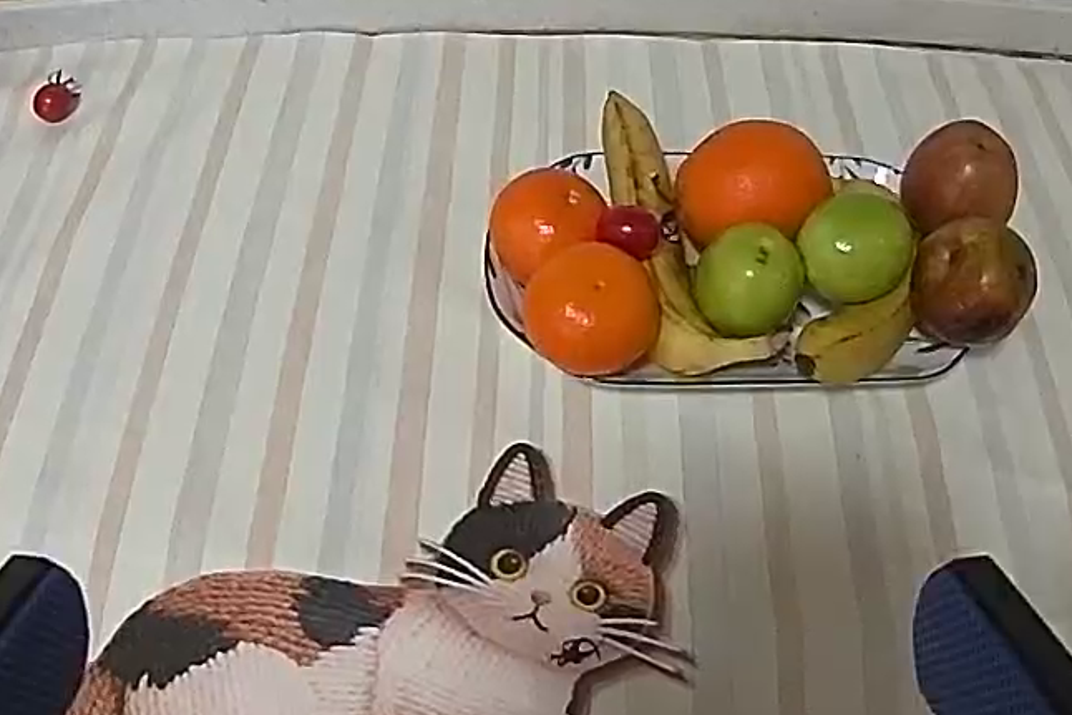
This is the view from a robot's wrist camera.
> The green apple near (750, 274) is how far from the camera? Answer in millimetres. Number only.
451
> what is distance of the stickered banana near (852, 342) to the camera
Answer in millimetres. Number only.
446
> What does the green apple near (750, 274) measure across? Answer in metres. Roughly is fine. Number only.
0.05
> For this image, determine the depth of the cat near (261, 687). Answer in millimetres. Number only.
401
